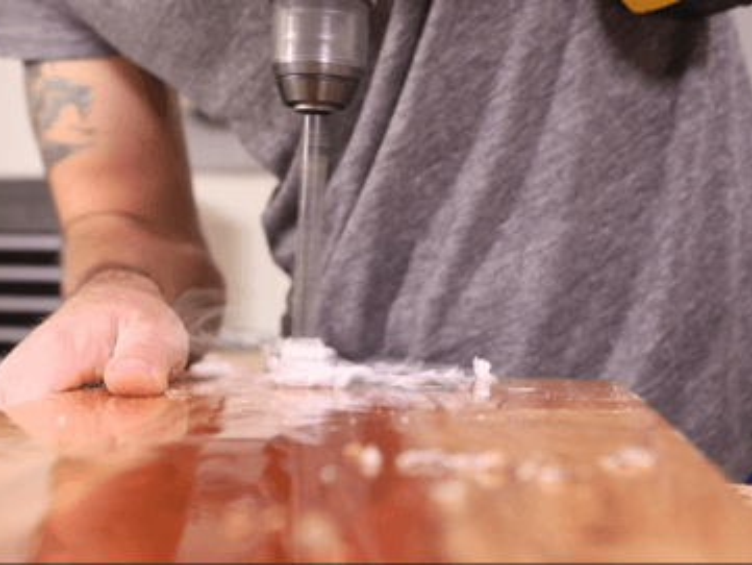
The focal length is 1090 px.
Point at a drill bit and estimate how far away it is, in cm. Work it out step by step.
Position in the image: (311, 226)
Edges: (305, 336), (315, 113)
Size in pixels = √((315 - 305)² + (336 - 113)²) = 223 px
Physical size ≈ 10.5 cm
Depth = focal length × physical size / size in pixels = 1090 × 10.5 / 223 = 51.3 cm
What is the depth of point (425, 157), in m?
0.686
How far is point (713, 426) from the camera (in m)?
0.663
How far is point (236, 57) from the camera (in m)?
0.691
